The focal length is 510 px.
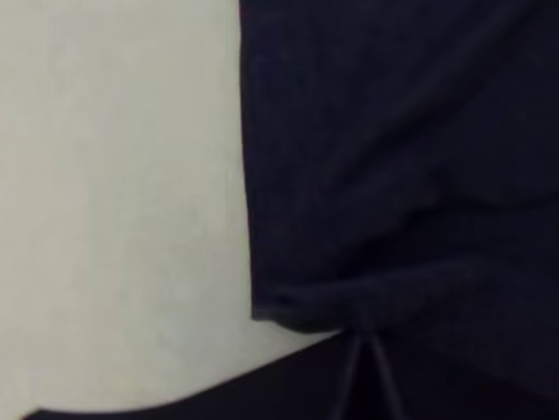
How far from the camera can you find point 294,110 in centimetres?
19.7

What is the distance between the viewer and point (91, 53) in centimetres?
22.0

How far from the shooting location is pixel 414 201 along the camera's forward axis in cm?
17.9

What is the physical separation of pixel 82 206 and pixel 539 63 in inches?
7.93

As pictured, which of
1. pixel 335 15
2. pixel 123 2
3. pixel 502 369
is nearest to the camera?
pixel 502 369

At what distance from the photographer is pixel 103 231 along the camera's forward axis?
0.207 m

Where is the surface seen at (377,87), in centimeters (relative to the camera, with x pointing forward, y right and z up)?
(19.1, 3.7, 4.8)

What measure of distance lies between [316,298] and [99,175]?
0.107m

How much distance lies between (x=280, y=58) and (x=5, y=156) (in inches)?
5.59

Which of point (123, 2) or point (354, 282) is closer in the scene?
point (354, 282)

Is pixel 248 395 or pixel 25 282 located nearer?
pixel 248 395

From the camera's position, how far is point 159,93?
0.211 meters

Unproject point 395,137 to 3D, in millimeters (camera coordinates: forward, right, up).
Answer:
(186, 43, 28)

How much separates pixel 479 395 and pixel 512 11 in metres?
0.178

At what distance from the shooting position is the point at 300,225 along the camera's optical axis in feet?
0.613

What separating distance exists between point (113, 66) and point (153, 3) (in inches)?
1.36

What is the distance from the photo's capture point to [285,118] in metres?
0.198

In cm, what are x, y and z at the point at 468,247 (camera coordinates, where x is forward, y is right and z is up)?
(17.6, 6.9, -1.4)

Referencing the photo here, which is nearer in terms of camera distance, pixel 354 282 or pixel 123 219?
pixel 354 282

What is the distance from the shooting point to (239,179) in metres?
0.200

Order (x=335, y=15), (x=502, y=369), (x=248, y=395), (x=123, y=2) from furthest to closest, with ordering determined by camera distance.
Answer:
1. (x=123, y=2)
2. (x=335, y=15)
3. (x=502, y=369)
4. (x=248, y=395)

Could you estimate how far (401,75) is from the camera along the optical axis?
19.0 centimetres

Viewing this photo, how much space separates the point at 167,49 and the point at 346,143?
3.61 inches
